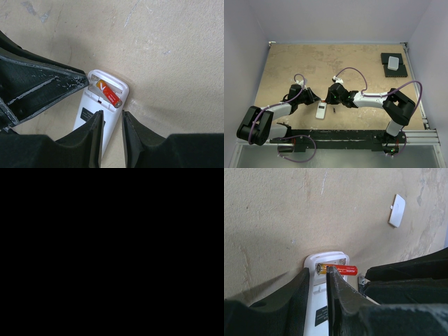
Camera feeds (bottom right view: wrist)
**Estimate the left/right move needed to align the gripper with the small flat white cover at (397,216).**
right: 122 mm

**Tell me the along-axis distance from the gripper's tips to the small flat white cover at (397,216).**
roughly 140 mm

